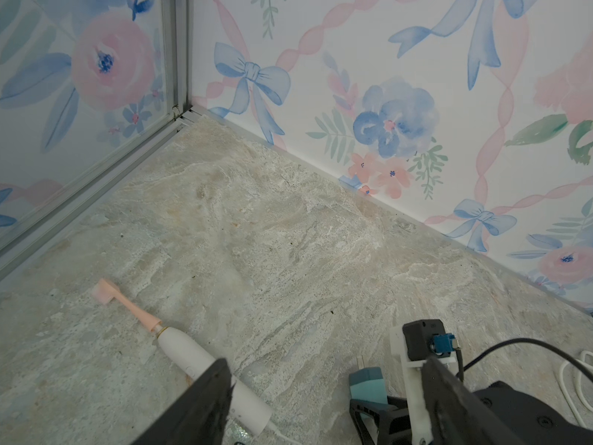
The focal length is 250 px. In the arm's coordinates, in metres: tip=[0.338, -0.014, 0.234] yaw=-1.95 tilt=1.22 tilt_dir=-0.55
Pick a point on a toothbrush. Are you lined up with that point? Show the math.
Toothbrush: at (186, 353)
Going straight down, the gripper lands at: (237, 424)
Gap right in the picture ≈ -0.065 m
Gap up in the picture ≈ 0.054 m
Picture right, in the arm's axes = (cos(yaw), sin(yaw)) = (cos(-1.95), sin(-1.95)) = (-0.370, -0.929)
Picture up, in the arm's axes = (-sin(yaw), cos(yaw)) = (0.929, -0.370)
Move = gap right × picture right + gap up × picture up = -0.065 × (-0.370, -0.929) + 0.054 × (0.929, -0.370) = (0.074, 0.040) m
Target = tip + move = (0.338, -0.014) + (0.074, 0.040) = (0.412, 0.026) m
Length of the move = √(0.074² + 0.040²) = 0.084 m
Lined up (within 0.02 m)? 0.084 ≥ 0.02, so no
